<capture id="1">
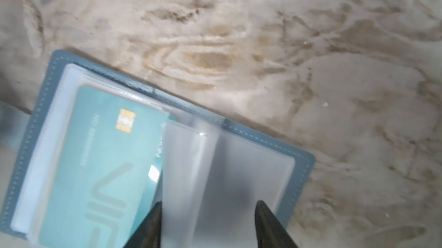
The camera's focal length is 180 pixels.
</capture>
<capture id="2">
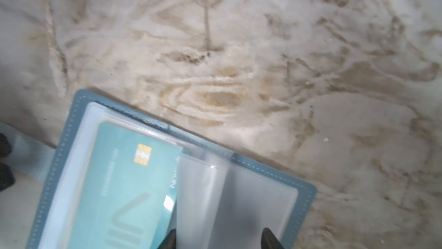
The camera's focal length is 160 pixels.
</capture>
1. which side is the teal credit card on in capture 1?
left
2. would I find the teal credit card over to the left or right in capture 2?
left
